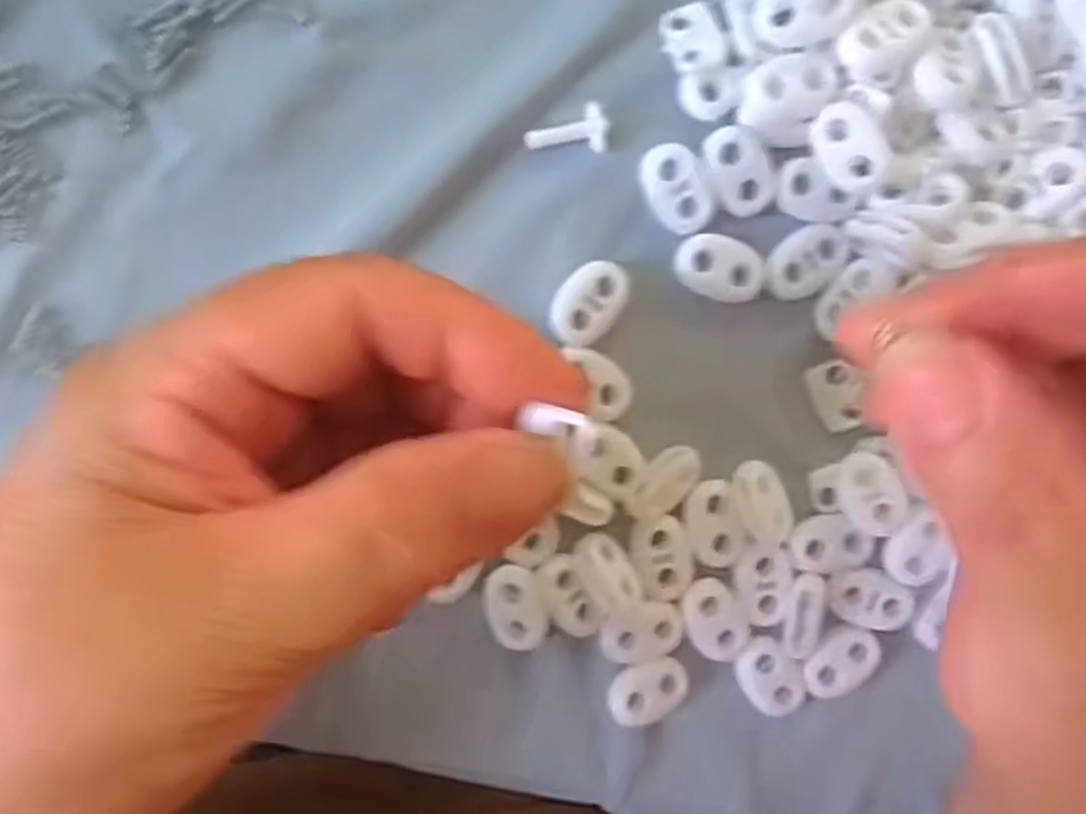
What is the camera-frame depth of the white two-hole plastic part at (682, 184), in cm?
21.7
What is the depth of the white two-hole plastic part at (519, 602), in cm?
22.2
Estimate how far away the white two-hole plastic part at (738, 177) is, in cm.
21.5
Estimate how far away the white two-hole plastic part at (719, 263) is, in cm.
21.9
